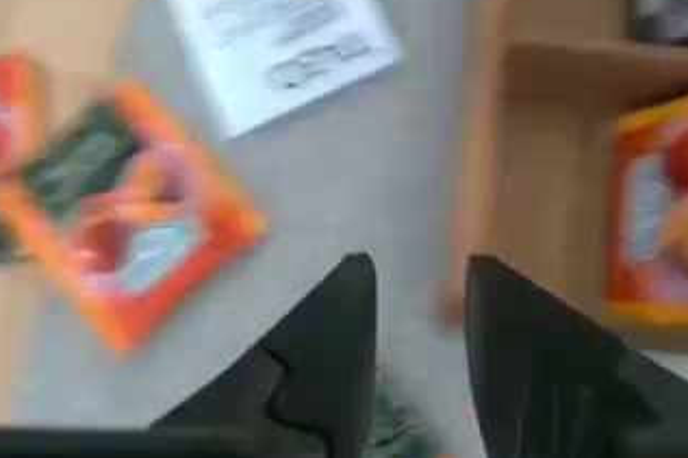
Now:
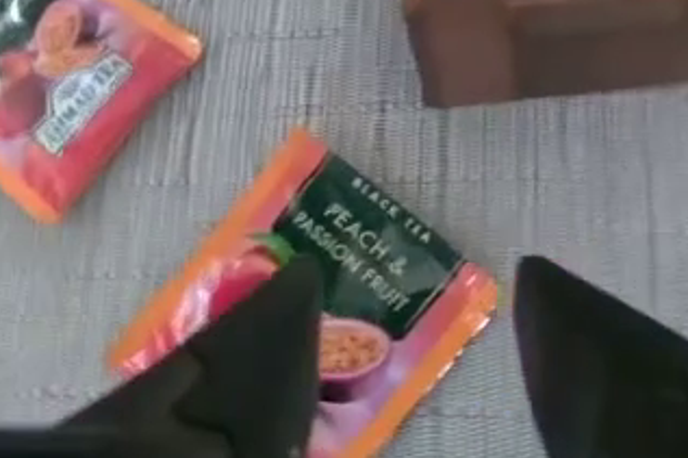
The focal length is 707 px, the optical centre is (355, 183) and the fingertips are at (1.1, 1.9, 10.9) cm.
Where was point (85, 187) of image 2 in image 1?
[156, 329]
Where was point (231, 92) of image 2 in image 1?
[288, 274]
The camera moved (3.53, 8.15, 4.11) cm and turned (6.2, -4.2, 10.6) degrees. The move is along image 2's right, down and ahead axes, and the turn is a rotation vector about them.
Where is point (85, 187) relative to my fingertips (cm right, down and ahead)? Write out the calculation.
In image 1: (156, 329)
Lens distortion: small
Corrected for the turn = (156, 329) rotated by (-6.2, 4.2, -10.6) degrees = (243, 438)
Shift in y = 438 - 187 = 251 px
Pixels from centre = 438 - 183 = 255 px
Depth = (focal length × move down - pixels from centre × move ahead) / shift = (707 × 8.15 - 255 × 4.11) / 251 = (5762.05 - 1048.05) / 251 = 4714 / 251 = 18.8 cm
Right of the camera = (x - centre x) × depth / focal length = (85 - 355) × 18.8 / 707 = -7.2 cm
Down from the camera = (y - centre y) × depth / focal length = (187 - 183) × 18.8 / 707 = 0.1 cm
Offset = (right, down, depth) - fingertips = (-7.2, 0.1, 18.8) - (1.1, 1.9, 10.9) = (-8.3, -1.8, 7.9) cm
If I closed now, would that point be between the fingertips? no
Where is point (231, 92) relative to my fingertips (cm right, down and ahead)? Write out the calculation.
In image 1: (288, 274)
Lens distortion: small
Corrected for the turn = (288, 274) rotated by (-6.2, 4.2, -10.6) degrees = (364, 359)
Shift in y = 359 - 92 = 267 px
Pixels from centre = 359 - 183 = 176 px
Depth = (focal length × move down - pixels from centre × move ahead) / shift = (707 × 8.15 - 176 × 4.11) / 267 = (5762.05 - 723.36) / 267 = 5038.69 / 267 = 18.9 cm
Right of the camera = (x - centre x) × depth / focal length = (231 - 355) × 18.9 / 707 = -3.3 cm
Down from the camera = (y - centre y) × depth / focal length = (92 - 183) × 18.9 / 707 = -2.4 cm
Offset = (right, down, depth) - fingertips = (-3.3, -2.4, 18.9) - (1.1, 1.9, 10.9) = (-4.4, -4.3, 8.0) cm
If I closed now, would that point be between the fingertips? no
